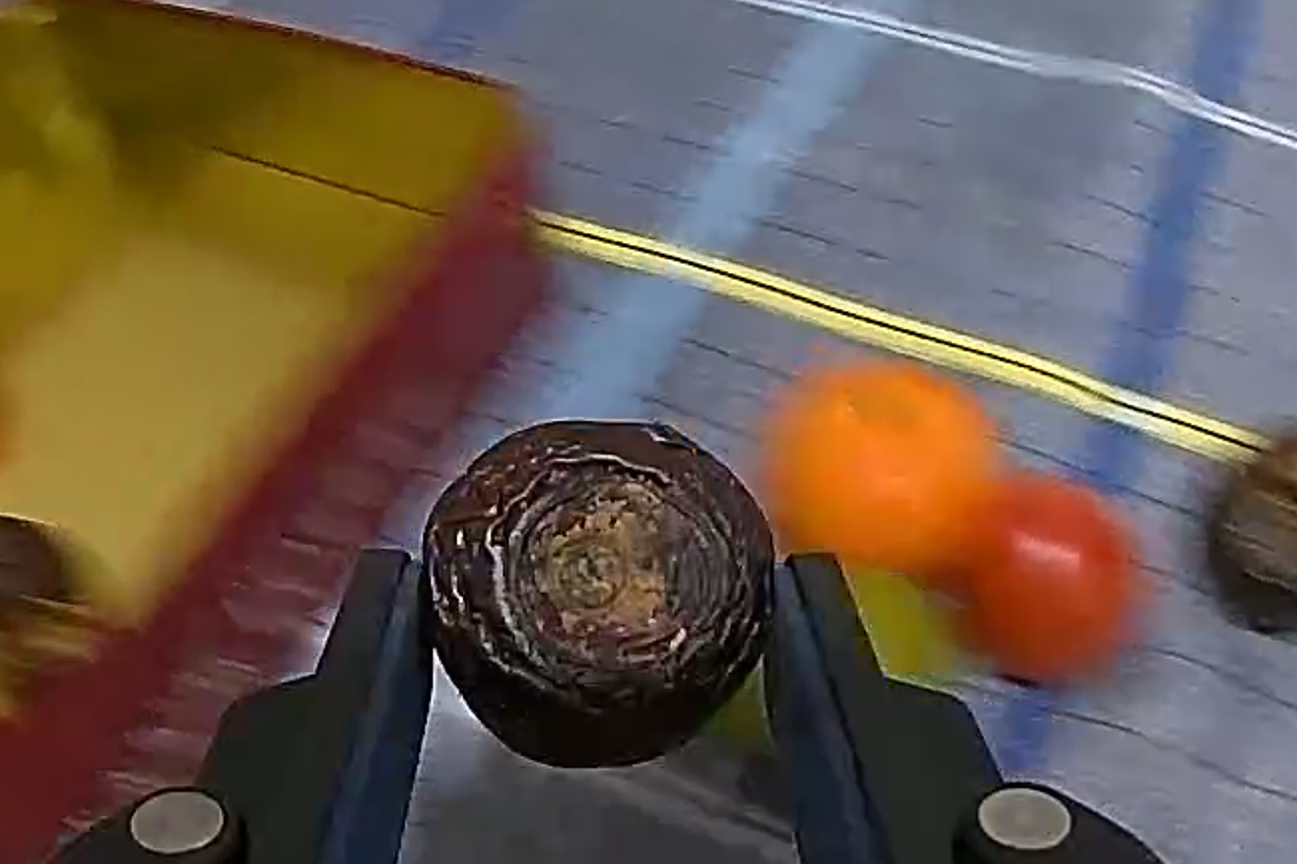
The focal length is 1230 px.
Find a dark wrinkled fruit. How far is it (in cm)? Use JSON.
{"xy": [597, 583], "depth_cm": 11.3}
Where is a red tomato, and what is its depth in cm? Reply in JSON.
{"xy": [1052, 571], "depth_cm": 18.0}
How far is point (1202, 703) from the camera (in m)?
0.184
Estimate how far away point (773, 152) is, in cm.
29.8
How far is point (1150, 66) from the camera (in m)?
0.308
